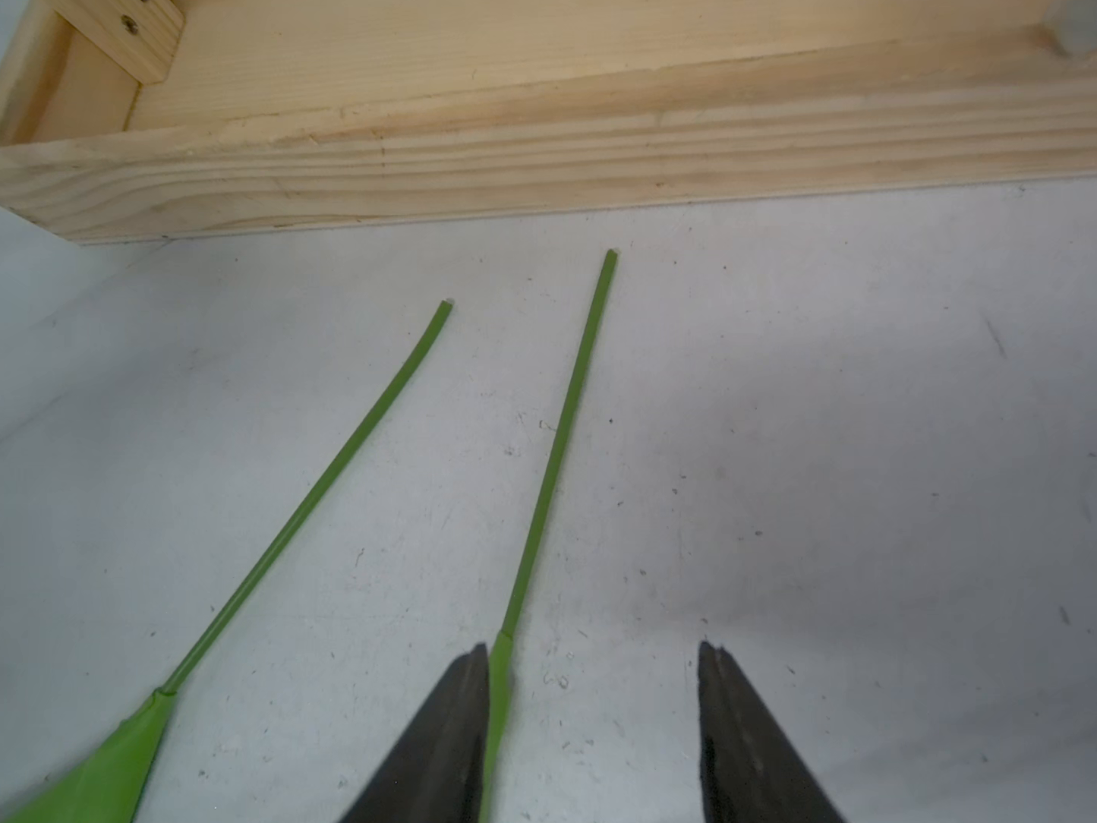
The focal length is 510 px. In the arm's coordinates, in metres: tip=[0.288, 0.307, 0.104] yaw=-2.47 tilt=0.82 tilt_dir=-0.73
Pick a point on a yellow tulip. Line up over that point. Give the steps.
Yellow tulip: pixel (559, 448)
Where the gripper would land: (639, 637)
Gap right in the image ≈ -0.029 m
Gap up in the image ≈ 0.063 m
Image right, in the arm's axes = (cos(yaw), sin(yaw)) = (cos(-2.47), sin(-2.47)) = (-0.783, -0.622)
Image up, in the arm's axes = (-sin(yaw), cos(yaw)) = (0.622, -0.783)
Move = gap right × image right + gap up × image up = -0.029 × (-0.783, -0.622) + 0.063 × (0.622, -0.783) = (0.062, -0.031) m
New position = tip + move = (0.288, 0.307) + (0.062, -0.031) = (0.350, 0.276) m
Distance to move = √(0.062² + (-0.031)²) = 0.069 m
Lined up to begin with (within 0.02 m)? 0.069 ≥ 0.02, so no
